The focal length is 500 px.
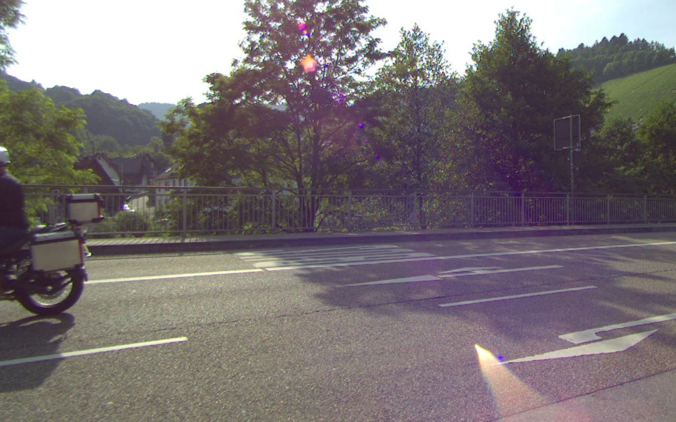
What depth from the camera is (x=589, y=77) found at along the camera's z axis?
3073 cm

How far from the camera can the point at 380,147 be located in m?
18.2

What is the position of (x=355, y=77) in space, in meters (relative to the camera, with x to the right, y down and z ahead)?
(0.86, -6.31, 24.63)

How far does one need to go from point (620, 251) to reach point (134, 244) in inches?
398

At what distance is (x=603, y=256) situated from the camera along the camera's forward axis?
33.6 ft

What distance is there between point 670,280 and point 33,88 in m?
16.7

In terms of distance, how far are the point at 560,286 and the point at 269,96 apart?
15884 millimetres

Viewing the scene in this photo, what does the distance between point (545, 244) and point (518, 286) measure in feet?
18.7

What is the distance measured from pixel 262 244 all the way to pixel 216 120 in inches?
298

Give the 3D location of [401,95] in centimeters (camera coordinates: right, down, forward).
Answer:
(299, -519, 2316)

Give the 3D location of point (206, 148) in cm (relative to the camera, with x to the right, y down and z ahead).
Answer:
(-577, -272, 2319)

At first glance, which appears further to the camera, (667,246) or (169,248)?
(667,246)

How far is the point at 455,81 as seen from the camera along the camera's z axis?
27601 millimetres

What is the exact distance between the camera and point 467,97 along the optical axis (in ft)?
78.6

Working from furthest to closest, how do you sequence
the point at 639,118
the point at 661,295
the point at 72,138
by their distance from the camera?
the point at 639,118
the point at 72,138
the point at 661,295

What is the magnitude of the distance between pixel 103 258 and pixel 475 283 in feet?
16.3

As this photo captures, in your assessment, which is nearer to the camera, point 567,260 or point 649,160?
point 567,260

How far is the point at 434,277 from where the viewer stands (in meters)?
7.96

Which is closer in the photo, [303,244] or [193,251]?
[193,251]

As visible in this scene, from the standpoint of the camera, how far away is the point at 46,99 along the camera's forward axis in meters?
15.1

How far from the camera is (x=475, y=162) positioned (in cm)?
2406

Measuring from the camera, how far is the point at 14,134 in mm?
14451

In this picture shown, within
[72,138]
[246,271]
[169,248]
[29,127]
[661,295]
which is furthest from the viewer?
[72,138]
